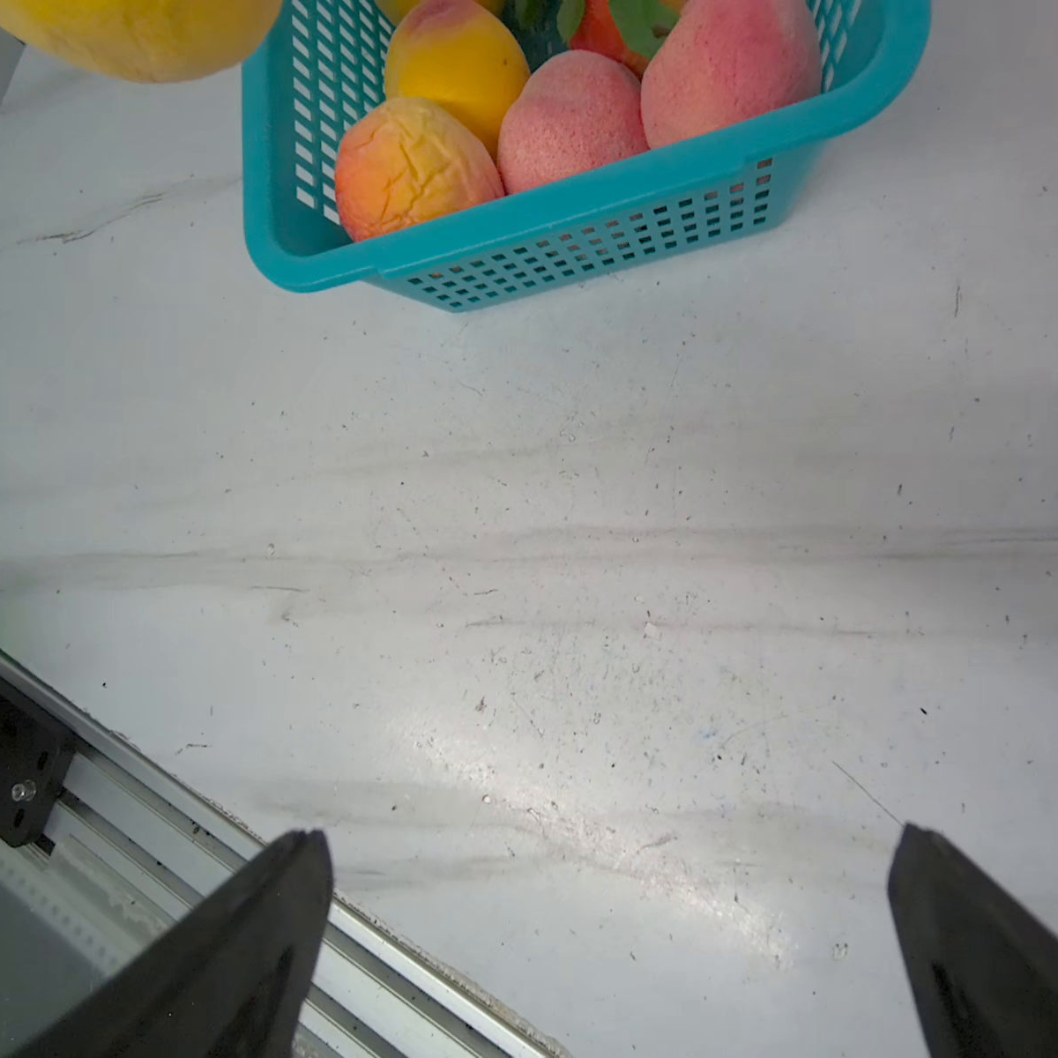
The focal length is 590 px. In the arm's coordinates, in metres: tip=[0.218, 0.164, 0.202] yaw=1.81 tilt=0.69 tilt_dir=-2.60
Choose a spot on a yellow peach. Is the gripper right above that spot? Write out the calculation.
Yellow peach: pixel (456, 63)
Spot straight below the gripper: (712, 728)
Gap right in the picture: about -0.103 m
Gap up in the picture: about 0.281 m
Picture right, in the arm's axes = (cos(yaw), sin(yaw)) = (cos(1.81), sin(1.81)) = (-0.237, 0.972)
Picture up, in the arm's axes = (-sin(yaw), cos(yaw)) = (-0.972, -0.237)
Move = gap right * picture right + gap up * picture up = -0.103 * (-0.237, 0.972) + 0.281 * (-0.972, -0.237) = (-0.249, -0.167) m
New position = tip + move = (0.218, 0.164) + (-0.249, -0.167) = (-0.031, -0.003) m
Length of the move = sqrt((-0.249)^2 + (-0.167)^2) = 0.300 m
Lined up (within 0.02 m)? 0.300 >= 0.02, so no
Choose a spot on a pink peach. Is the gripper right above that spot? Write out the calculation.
Pink peach: pixel (738, 63)
Spot straight below the gripper: (712, 728)
Gap right in the picture: about 0.024 m
Gap up in the picture: about 0.232 m
Picture right, in the arm's axes = (cos(yaw), sin(yaw)) = (cos(1.81), sin(1.81)) = (-0.237, 0.972)
Picture up, in the arm's axes = (-sin(yaw), cos(yaw)) = (-0.972, -0.237)
Move = gap right * picture right + gap up * picture up = 0.024 * (-0.237, 0.972) + 0.232 * (-0.972, -0.237) = (-0.231, -0.032) m
New position = tip + move = (0.218, 0.164) + (-0.231, -0.032) = (-0.013, 0.132) m
Length of the move = sqrt((-0.231)^2 + (-0.032)^2) = 0.233 m
Lined up (within 0.02 m)? 0.233 >= 0.02, so no
